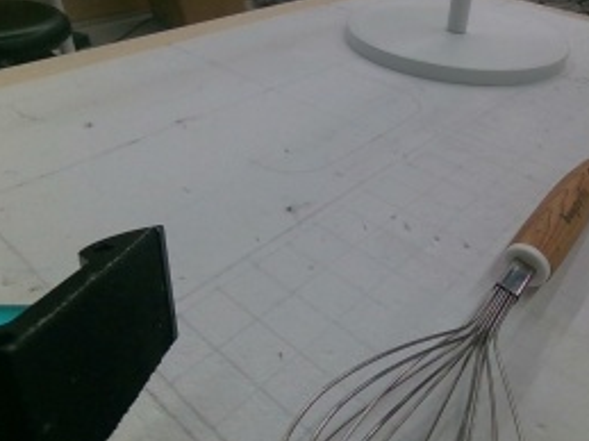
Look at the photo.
1. The surface at (305, 280): more than 40 cm from the lens or not?
no
2. Depth-wise, the surface at (5, 137) or the surface at (214, 12): which comes first?
The surface at (5, 137) is closest.
3. how far is the surface at (508, 253) from the surface at (410, 362) in real life
Roughly 6.2 cm in a straight line.
4. Which lies at a shorter distance from the camera: the surface at (410, 362) or the surface at (369, 51)?
The surface at (410, 362) is closest.
5. What's the depth to the surface at (112, 17)?
Looks like 242.7 cm.
6. Quick one: depth of the surface at (508, 253)?
The surface at (508, 253) sits about 19.5 cm away.
